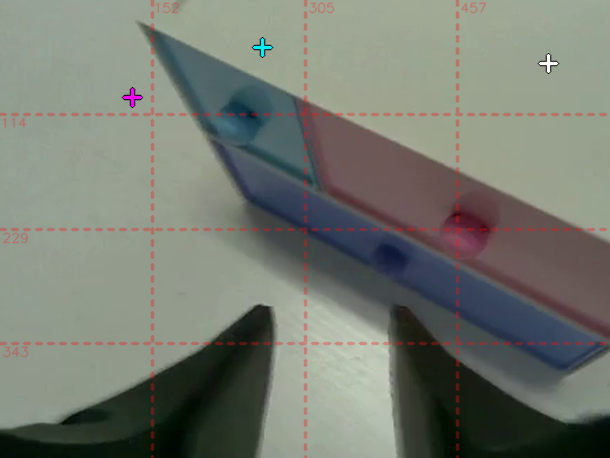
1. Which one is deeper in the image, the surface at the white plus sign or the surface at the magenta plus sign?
The surface at the magenta plus sign
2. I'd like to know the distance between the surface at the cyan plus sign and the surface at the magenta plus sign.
~241 millimetres
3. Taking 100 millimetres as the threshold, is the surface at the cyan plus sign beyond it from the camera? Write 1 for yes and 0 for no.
1
